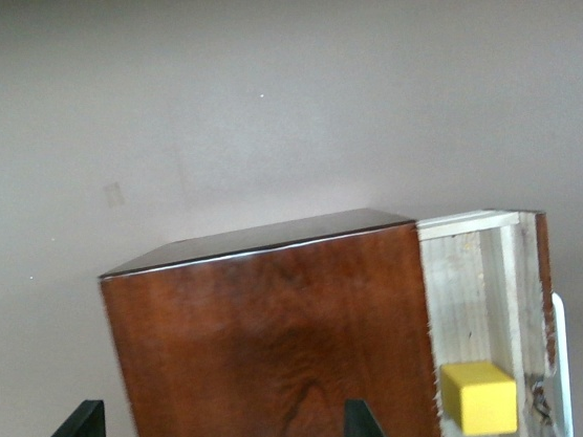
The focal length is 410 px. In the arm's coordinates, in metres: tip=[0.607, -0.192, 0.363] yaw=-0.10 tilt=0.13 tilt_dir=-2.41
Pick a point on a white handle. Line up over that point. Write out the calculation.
White handle: at (563, 387)
Where the gripper would land: (255, 297)
Gap right in the picture ≈ 0.253 m
Gap up in the picture ≈ -0.083 m
Picture right, in the arm's axes = (cos(yaw), sin(yaw)) = (cos(-0.10), sin(-0.10)) = (0.995, -0.100)
Picture up, in the arm's axes = (-sin(yaw), cos(yaw)) = (0.100, 0.995)
Move = gap right × picture right + gap up × picture up = 0.253 × (0.995, -0.100) + (-0.083) × (0.100, 0.995) = (0.243, -0.108) m
Target = tip + move = (0.607, -0.192) + (0.243, -0.108) = (0.850, -0.300) m
Distance to move = √(0.243² + (-0.108)²) = 0.266 m
Already lined up (within 0.02 m)? 0.266 ≥ 0.02, so no
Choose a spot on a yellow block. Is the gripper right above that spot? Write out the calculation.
Yellow block: at (479, 395)
Where the gripper would land: (255, 297)
Gap right in the picture ≈ 0.195 m
Gap up in the picture ≈ -0.103 m
Picture right, in the arm's axes = (cos(yaw), sin(yaw)) = (cos(-0.10), sin(-0.10)) = (0.995, -0.100)
Picture up, in the arm's axes = (-sin(yaw), cos(yaw)) = (0.100, 0.995)
Move = gap right × picture right + gap up × picture up = 0.195 × (0.995, -0.100) + (-0.103) × (0.100, 0.995) = (0.184, -0.122) m
Target = tip + move = (0.607, -0.192) + (0.184, -0.122) = (0.791, -0.314) m
Distance to move = √(0.184² + (-0.122)²) = 0.221 m
Lined up (within 0.02 m)? 0.221 ≥ 0.02, so no
